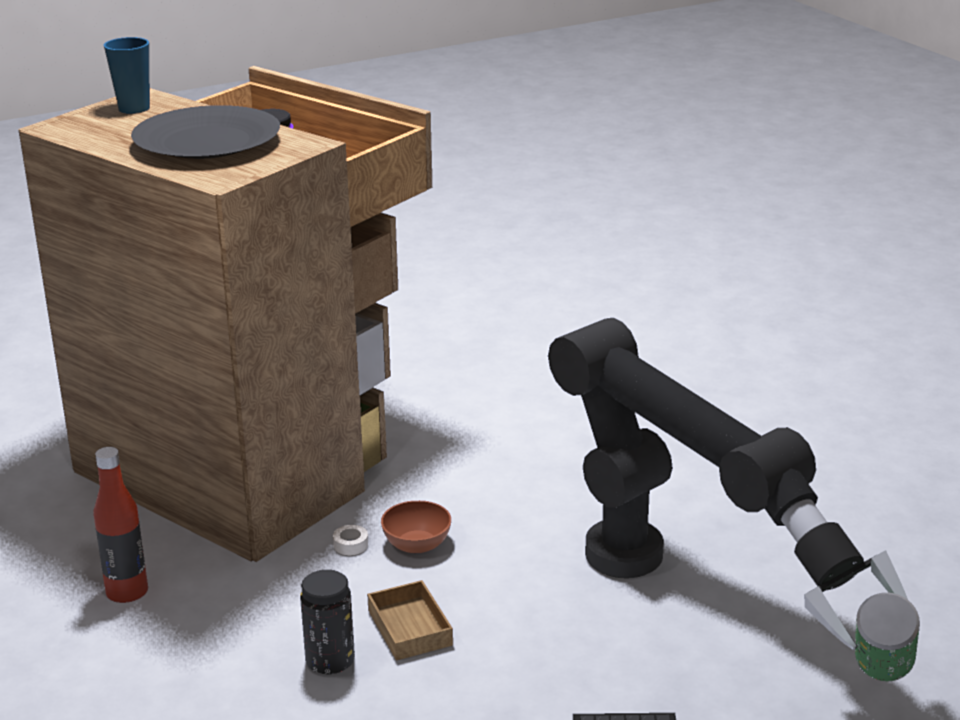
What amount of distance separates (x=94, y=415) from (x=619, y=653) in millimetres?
897

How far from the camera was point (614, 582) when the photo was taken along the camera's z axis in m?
2.21

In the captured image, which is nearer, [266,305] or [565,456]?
[266,305]

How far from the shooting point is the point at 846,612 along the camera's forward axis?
7.043ft

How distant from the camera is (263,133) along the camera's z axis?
2.16 m

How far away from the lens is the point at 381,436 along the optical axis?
2460mm

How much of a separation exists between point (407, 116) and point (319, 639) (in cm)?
81.0

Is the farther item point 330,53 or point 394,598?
point 330,53

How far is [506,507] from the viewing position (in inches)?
93.94

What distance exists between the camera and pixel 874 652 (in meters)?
1.85

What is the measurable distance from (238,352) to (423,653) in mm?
479

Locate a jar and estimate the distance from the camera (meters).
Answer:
[327, 621], 1.994 meters

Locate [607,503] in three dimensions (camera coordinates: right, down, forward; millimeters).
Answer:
(180, 203, 2179)

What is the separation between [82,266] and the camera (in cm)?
224.7

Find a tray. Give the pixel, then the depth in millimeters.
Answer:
(410,620), 2136 millimeters

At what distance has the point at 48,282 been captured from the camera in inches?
91.34

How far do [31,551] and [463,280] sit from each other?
1123 millimetres

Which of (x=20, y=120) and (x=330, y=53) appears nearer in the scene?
(x=20, y=120)

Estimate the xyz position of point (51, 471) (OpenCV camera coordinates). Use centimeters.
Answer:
(-69.2, 18.0, 249.2)
